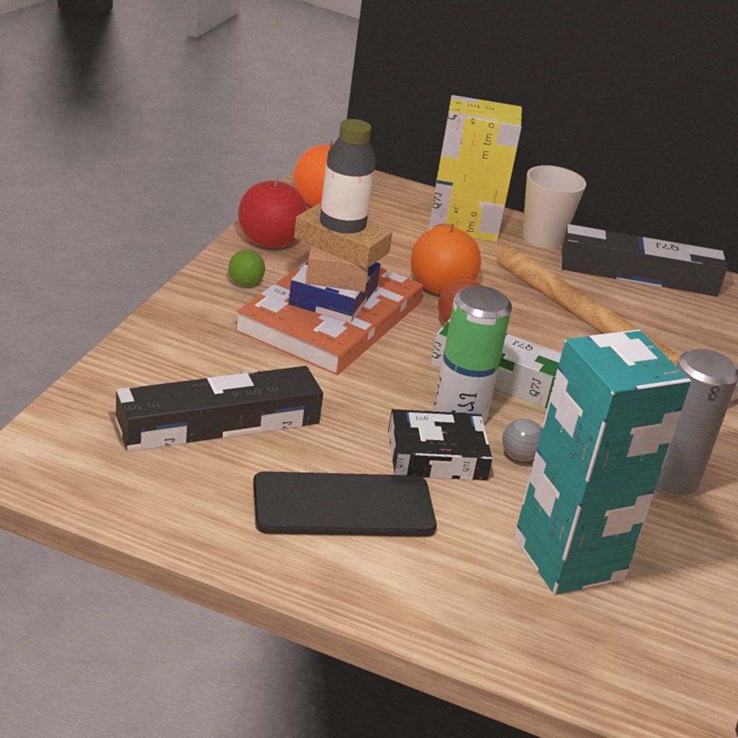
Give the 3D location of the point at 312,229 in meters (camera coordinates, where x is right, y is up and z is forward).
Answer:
(-0.057, 0.141, 1.262)

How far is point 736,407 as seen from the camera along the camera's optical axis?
4.204 ft

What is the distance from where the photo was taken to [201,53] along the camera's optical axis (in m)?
3.821

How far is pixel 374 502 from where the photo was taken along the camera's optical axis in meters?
1.071

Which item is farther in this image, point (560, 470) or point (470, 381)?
point (470, 381)

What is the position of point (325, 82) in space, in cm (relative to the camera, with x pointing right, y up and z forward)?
(-13.2, 86.4, 375.8)

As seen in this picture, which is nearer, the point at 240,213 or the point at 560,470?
the point at 560,470

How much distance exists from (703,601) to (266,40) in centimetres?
326.1

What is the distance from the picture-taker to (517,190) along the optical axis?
68.64 inches

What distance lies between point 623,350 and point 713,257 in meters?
0.568

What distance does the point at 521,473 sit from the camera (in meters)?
1.145

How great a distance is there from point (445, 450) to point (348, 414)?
0.117 m

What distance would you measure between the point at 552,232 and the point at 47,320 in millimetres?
1341

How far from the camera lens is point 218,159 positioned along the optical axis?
3231 mm

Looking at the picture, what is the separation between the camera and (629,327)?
1337 millimetres

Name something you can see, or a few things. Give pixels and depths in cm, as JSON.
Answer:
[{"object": "book", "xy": [324, 331], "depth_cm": 125.5}, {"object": "can", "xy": [472, 350], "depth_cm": 113.2}]

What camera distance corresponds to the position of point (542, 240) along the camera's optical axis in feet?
4.955
